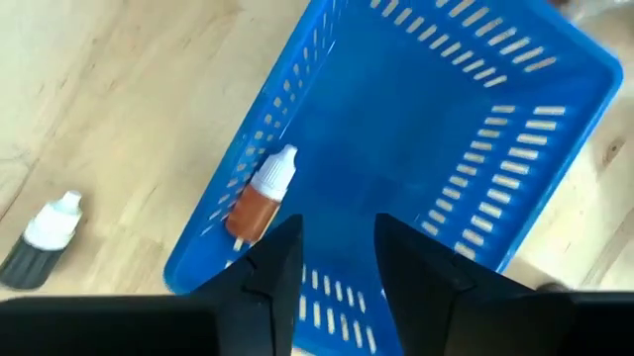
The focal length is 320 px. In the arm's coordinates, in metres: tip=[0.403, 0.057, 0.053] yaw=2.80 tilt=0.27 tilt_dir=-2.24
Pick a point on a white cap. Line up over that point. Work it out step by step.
White cap: at (274, 173)
Where the gripper would land: (324, 198)
Offset right in the image ≈ -0.025 m
Offset up in the image ≈ 0.014 m
Image right, in the arm's axes = (cos(yaw), sin(yaw)) = (cos(2.80), sin(2.80)) = (-0.942, 0.335)
Image up, in the arm's axes = (-sin(yaw), cos(yaw)) = (-0.335, -0.942)
Move = offset right * image right + offset up * image up = -0.025 * (-0.942, 0.335) + 0.014 * (-0.335, -0.942) = (0.019, -0.022) m
New position = tip + move = (0.403, 0.057) + (0.019, -0.022) = (0.422, 0.035) m
Distance to move = sqrt(0.019^2 + (-0.022)^2) = 0.029 m
Lined up already (within 0.02 m)? 0.029 >= 0.02, so no
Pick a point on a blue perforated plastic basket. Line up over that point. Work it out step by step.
Blue perforated plastic basket: at (515, 129)
Where the gripper would land: (324, 198)
Offset right in the image ≈ 0.088 m
Offset up in the image ≈ 0.037 m
Image right, in the arm's axes = (cos(yaw), sin(yaw)) = (cos(2.80), sin(2.80)) = (-0.942, 0.335)
Image up, in the arm's axes = (-sin(yaw), cos(yaw)) = (-0.335, -0.942)
Move = offset right * image right + offset up * image up = 0.088 * (-0.942, 0.335) + 0.037 * (-0.335, -0.942) = (-0.095, -0.005) m
New position = tip + move = (0.403, 0.057) + (-0.095, -0.005) = (0.308, 0.052) m
Distance to move = sqrt((-0.095)^2 + (-0.005)^2) = 0.095 m
Lined up already (within 0.02 m)? 0.095 >= 0.02, so no
